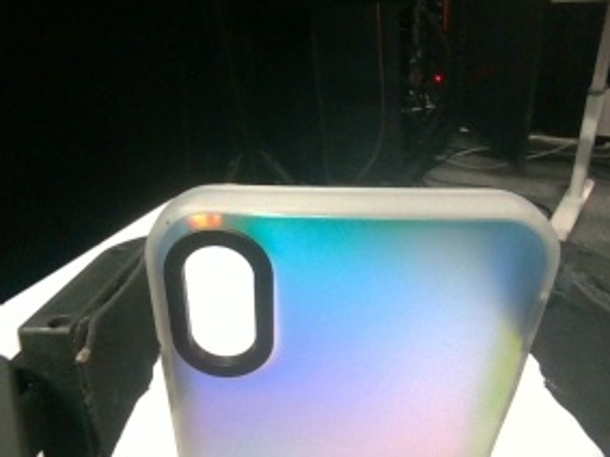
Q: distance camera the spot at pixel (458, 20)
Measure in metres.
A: 1.92
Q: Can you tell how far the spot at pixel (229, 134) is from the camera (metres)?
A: 1.65
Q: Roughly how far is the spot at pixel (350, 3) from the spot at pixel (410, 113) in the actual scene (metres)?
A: 0.68
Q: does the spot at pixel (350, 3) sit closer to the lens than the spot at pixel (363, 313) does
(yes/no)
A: No
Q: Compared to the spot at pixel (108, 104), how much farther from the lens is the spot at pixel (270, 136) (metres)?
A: 0.42
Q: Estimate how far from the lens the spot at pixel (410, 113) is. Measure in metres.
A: 1.77
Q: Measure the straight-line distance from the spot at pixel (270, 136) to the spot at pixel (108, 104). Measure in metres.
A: 0.58
